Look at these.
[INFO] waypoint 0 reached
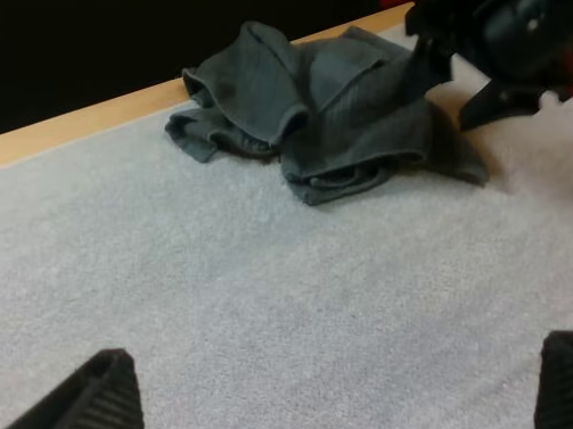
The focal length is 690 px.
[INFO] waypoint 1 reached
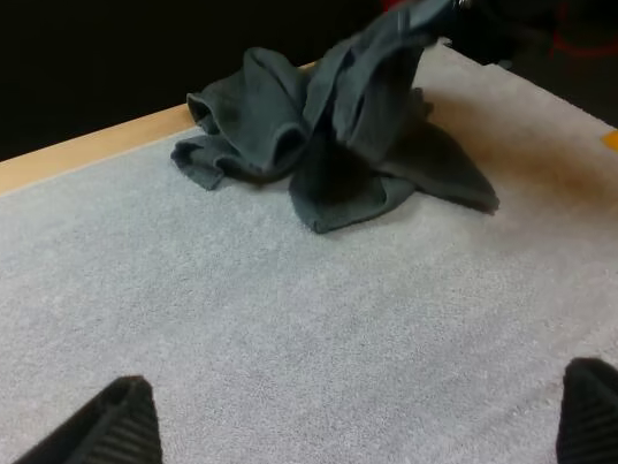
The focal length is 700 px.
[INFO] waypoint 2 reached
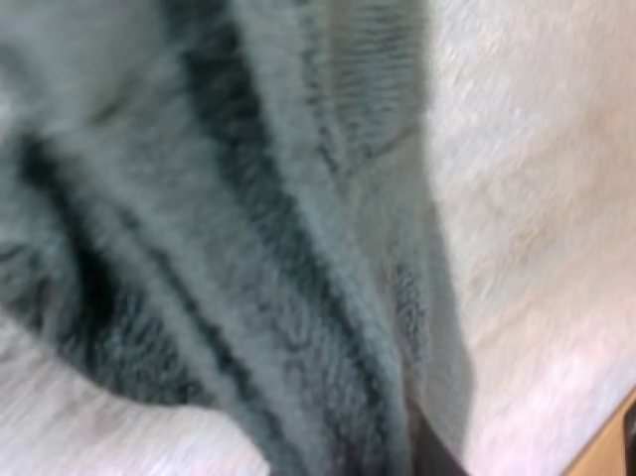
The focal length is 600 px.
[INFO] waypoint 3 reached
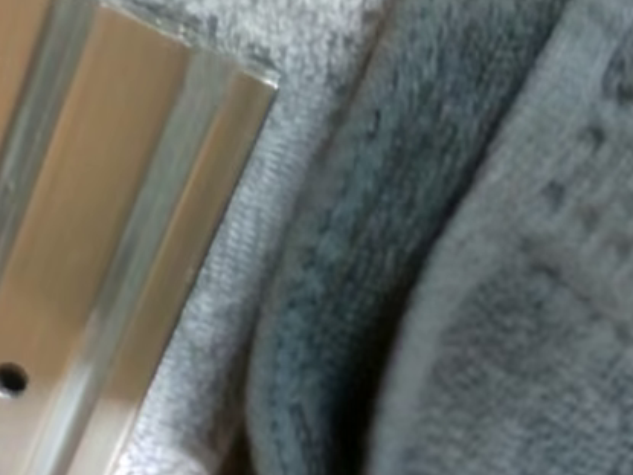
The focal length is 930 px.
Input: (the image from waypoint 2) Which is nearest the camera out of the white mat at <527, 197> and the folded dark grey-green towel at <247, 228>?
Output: the folded dark grey-green towel
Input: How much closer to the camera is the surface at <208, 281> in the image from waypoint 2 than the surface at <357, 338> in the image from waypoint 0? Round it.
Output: 38 centimetres
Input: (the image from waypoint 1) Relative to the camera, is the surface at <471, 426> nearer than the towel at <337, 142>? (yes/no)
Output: yes
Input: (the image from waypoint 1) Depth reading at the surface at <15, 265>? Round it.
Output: 58 centimetres
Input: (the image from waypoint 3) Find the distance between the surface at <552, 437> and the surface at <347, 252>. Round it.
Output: 4 centimetres
